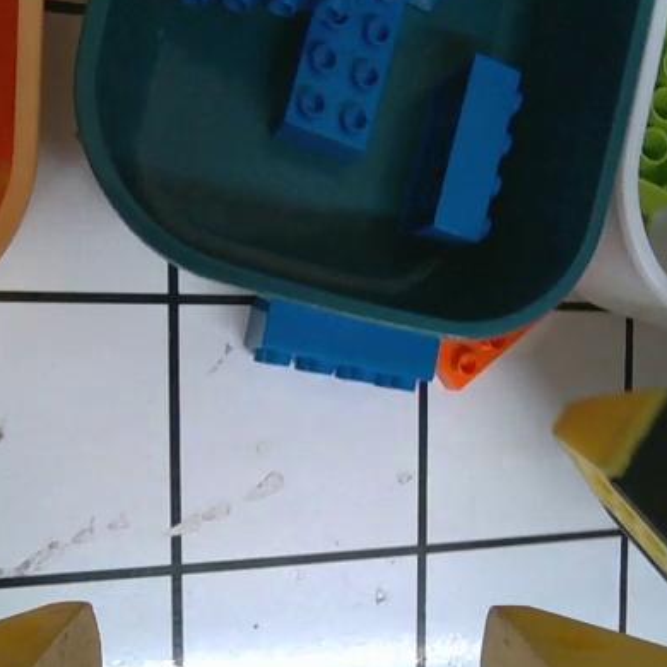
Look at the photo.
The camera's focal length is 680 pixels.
- Of right or left, which half of the picture lacks the part of the dark teal plastic tray near (183, 86)?
- Right
- From the camera's view, which side of the gripper is the blue brick near (467, 139) on, right or left?
- Right
